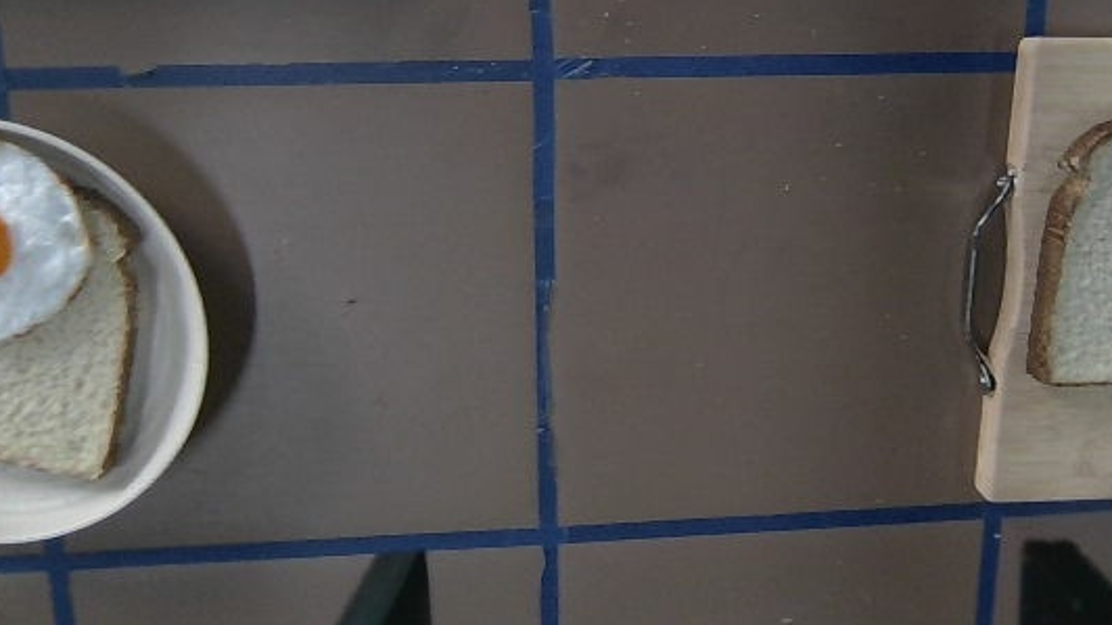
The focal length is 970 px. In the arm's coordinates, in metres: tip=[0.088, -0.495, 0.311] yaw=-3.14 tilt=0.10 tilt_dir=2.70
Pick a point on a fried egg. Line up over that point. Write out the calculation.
Fried egg: pixel (30, 239)
Spot straight below the gripper: (616, 236)
Error right in the image ≈ -0.256 m
Error up in the image ≈ 0.012 m
Image right, in the arm's axes = (cos(yaw), sin(yaw)) = (cos(-3.14), sin(-3.14)) = (-1.000, -0.002)
Image up, in the arm's axes = (-sin(yaw), cos(yaw)) = (0.002, -1.000)
Move = error right × image right + error up × image up = -0.256 × (-1.000, -0.002) + 0.012 × (0.002, -1.000) = (0.256, -0.011) m
Goal = tip + move = (0.088, -0.495) + (0.256, -0.011) = (0.344, -0.506) m
Length of the move = √(0.256² + (-0.011)²) = 0.256 m
Already lined up (within 0.02 m)? 0.256 ≥ 0.02, so no
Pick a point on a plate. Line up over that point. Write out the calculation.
Plate: pixel (21, 504)
Spot straight below the gripper: (616, 236)
Error right in the image ≈ -0.287 m
Error up in the image ≈ -0.121 m
Image right, in the arm's axes = (cos(yaw), sin(yaw)) = (cos(-3.14), sin(-3.14)) = (-1.000, -0.002)
Image up, in the arm's axes = (-sin(yaw), cos(yaw)) = (0.002, -1.000)
Move = error right × image right + error up × image up = -0.287 × (-1.000, -0.002) + (-0.121) × (0.002, -1.000) = (0.287, 0.122) m
Goal = tip + move = (0.088, -0.495) + (0.287, 0.122) = (0.375, -0.373) m
Length of the move = √(0.287² + 0.122²) = 0.312 m
Already lined up (within 0.02 m)? 0.312 ≥ 0.02, so no
